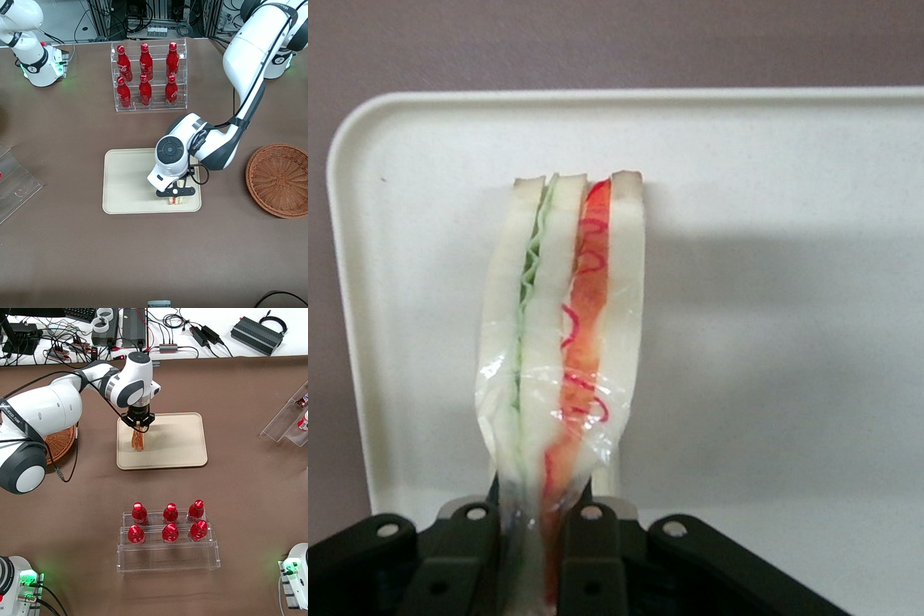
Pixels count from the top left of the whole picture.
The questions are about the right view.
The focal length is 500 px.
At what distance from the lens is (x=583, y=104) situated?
0.631 ft

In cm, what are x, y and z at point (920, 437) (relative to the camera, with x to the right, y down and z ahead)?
(13.4, 5.8, 22.6)

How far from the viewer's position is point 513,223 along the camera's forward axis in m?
0.16

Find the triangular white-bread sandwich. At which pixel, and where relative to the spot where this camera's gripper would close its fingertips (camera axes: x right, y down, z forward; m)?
[561,373], offset (0.008, -0.038, -0.034)

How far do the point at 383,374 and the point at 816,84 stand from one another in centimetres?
21.6

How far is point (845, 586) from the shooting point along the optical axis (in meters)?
0.25

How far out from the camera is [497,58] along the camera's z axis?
191mm

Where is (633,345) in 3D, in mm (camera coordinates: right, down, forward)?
(4, 10, 133)

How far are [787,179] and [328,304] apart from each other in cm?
20.5

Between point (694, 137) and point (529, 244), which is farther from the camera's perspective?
point (694, 137)

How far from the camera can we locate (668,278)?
0.21 meters

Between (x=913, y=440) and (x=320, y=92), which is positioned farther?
(x=913, y=440)

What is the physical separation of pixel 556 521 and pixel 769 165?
0.502 ft

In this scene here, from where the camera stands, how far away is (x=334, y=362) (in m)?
0.23

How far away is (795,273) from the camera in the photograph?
20.8 centimetres

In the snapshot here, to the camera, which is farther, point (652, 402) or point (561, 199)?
point (652, 402)

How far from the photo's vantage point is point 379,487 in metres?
0.23

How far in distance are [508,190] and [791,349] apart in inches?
5.36
